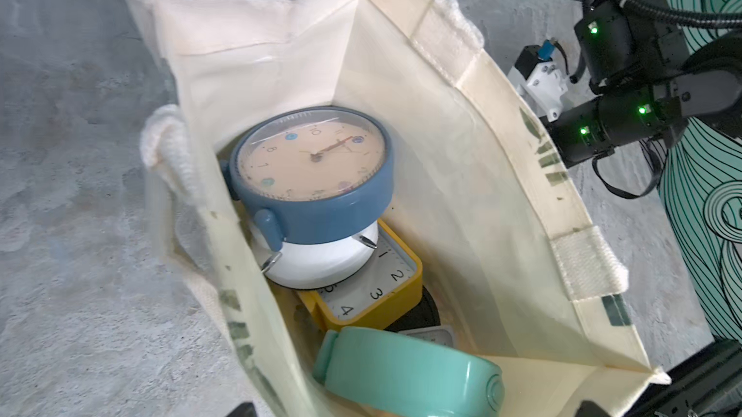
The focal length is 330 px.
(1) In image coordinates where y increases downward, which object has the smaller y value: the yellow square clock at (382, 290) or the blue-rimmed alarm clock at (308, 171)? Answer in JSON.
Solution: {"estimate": "the blue-rimmed alarm clock"}
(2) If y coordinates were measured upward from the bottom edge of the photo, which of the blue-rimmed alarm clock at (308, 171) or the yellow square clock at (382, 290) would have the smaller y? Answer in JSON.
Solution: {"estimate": "the yellow square clock"}
